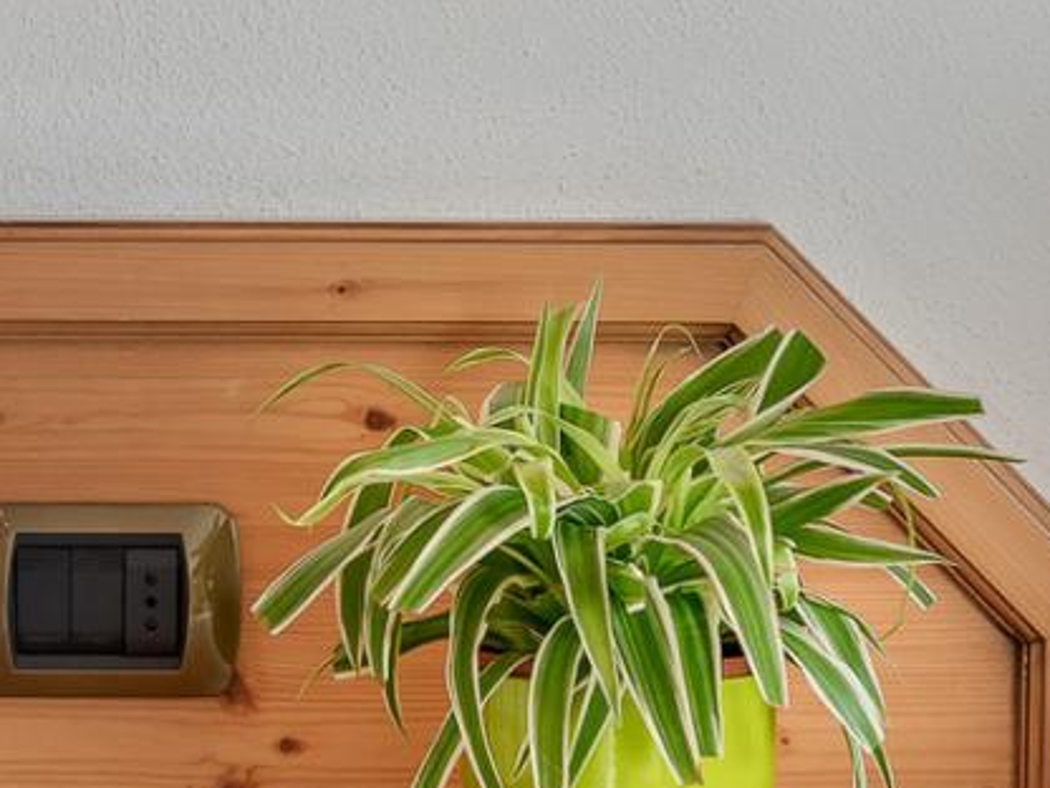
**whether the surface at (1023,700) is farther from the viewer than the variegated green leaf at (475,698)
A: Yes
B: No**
A

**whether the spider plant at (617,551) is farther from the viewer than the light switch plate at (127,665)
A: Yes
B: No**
B

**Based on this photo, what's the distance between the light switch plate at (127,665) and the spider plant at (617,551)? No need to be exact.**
1 foot

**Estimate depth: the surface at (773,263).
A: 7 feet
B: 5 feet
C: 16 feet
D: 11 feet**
B

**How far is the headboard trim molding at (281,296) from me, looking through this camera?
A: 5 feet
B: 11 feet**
A

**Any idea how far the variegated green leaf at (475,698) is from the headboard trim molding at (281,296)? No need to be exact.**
1 foot

